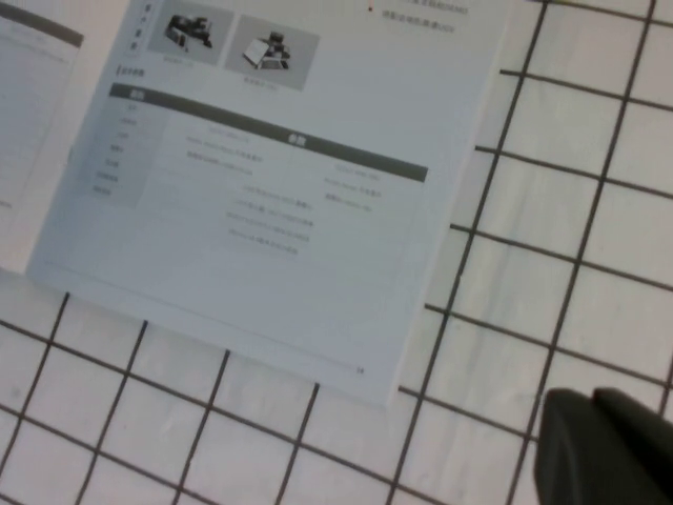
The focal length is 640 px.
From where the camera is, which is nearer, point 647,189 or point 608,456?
point 608,456

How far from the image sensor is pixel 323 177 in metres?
0.324

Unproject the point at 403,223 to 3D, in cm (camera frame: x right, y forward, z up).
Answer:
(3.4, 31.8, 2.1)

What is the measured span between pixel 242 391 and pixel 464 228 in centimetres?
13.7

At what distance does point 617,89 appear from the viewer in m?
0.313

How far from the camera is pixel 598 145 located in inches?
12.18

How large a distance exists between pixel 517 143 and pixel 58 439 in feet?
0.919

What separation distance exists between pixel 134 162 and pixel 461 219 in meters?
0.173

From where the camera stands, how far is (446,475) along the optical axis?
0.967ft

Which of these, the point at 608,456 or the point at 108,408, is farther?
the point at 108,408

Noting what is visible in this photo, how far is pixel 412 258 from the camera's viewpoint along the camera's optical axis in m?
0.315

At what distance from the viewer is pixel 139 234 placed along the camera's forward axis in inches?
13.06

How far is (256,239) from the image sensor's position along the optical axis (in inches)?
12.70

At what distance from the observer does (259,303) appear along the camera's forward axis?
0.318 meters

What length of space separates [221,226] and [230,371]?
0.074 m

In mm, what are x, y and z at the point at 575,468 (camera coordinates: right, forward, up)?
(34, 90, -28)

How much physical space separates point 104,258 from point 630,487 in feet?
0.981

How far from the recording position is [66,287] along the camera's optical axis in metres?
0.341

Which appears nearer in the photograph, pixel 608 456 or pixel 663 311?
pixel 608 456

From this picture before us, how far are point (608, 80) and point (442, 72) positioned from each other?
0.264 feet

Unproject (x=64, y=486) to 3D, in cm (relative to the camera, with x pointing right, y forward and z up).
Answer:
(-13.9, 33.2, -11.4)
